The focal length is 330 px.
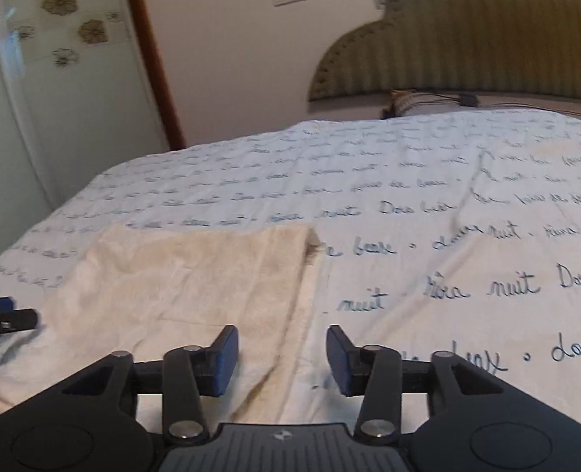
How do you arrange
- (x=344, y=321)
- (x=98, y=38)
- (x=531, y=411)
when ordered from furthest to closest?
(x=98, y=38)
(x=344, y=321)
(x=531, y=411)

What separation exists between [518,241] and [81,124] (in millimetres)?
1428

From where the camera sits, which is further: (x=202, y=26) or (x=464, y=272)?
(x=202, y=26)

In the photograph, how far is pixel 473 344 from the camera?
0.172m

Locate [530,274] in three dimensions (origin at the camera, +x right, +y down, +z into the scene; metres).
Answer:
(0.186, 0.026, 0.204)

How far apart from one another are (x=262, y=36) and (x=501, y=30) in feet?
3.577

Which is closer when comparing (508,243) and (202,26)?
(508,243)

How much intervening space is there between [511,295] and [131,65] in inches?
69.99

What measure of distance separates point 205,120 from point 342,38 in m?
0.812

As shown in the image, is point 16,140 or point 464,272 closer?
point 464,272

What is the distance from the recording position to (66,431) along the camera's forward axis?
0.046 m

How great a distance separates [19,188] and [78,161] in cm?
31.3

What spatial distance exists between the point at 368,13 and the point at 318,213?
1299 mm

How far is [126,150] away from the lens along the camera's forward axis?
1.363 m

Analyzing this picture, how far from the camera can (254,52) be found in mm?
1377

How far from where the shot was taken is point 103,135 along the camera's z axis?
122.1 centimetres

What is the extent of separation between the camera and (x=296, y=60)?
53.44 inches

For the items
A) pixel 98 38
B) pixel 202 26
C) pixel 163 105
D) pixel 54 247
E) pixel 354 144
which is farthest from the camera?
pixel 163 105

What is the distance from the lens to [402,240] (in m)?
0.283

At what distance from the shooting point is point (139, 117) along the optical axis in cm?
145.5

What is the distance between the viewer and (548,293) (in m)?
0.182

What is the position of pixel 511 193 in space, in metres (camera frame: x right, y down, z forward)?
(0.247, -0.052, 0.307)

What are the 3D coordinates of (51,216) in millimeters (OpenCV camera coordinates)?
(-525, -52, 586)
